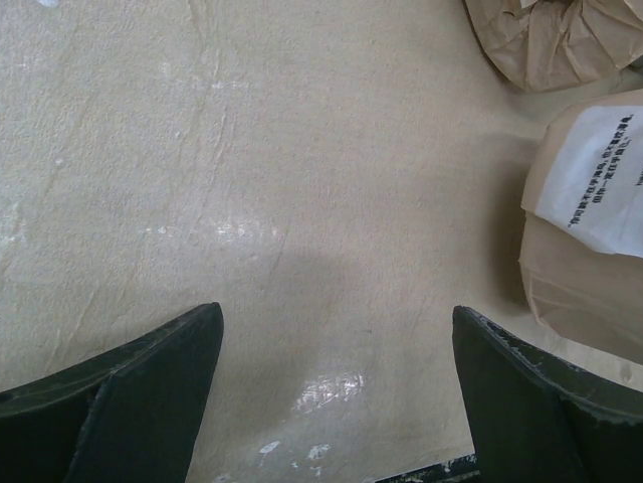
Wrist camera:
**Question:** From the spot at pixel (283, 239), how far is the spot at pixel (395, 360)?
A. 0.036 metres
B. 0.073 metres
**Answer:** B

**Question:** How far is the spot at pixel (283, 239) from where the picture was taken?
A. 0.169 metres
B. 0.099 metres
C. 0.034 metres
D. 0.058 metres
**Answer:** A

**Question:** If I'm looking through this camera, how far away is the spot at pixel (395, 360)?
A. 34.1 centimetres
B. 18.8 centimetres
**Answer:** B

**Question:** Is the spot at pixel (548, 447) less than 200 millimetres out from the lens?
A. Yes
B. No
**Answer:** A

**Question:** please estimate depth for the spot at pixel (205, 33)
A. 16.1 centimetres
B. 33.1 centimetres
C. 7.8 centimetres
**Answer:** A

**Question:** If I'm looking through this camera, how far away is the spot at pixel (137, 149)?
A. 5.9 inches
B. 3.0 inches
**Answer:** A

